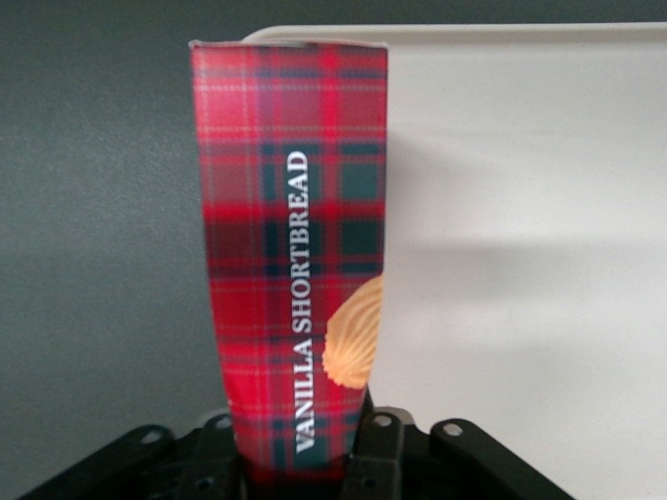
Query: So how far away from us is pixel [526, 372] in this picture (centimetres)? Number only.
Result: 21.6
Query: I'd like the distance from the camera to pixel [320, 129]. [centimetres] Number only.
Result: 7.9
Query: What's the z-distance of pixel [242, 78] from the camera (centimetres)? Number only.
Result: 7.7
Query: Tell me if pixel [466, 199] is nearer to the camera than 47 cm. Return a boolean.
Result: True
